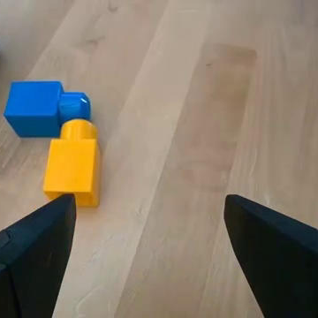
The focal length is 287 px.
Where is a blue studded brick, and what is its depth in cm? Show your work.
Location: (38, 108)
Endpoints: (5, 109), (90, 109)
Size in pixels = 90 - 5 = 85 px
Real size ≈ 6.1 cm
Distance from the camera = focal length · real size / size in pixels = 287 · 6.1 / 85 = 20.6 cm
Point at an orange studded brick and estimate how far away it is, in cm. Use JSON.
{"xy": [73, 165], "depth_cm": 18.5}
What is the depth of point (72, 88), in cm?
25.0
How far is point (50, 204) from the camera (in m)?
0.095
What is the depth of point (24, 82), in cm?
21.5
